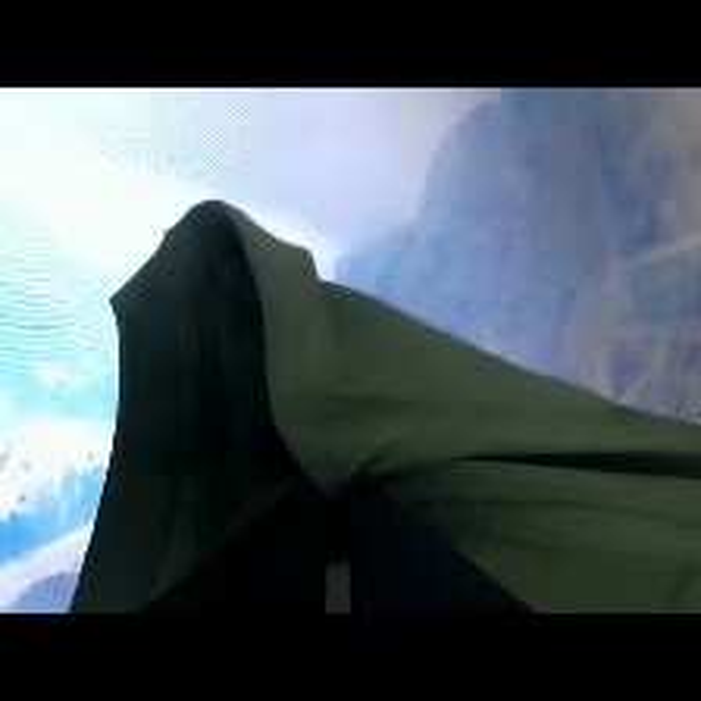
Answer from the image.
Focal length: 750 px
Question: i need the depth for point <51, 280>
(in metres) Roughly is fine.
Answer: Approximately 0.23 metres.

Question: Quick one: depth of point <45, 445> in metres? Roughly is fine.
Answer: Depth: 0.23 metres.

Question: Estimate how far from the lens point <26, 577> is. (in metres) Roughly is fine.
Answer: About 0.23 metres from the camera.

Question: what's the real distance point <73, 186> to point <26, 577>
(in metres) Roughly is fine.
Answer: It's about 0.12 metres.

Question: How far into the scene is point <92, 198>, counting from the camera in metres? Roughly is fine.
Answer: Close to 0.24 metres.

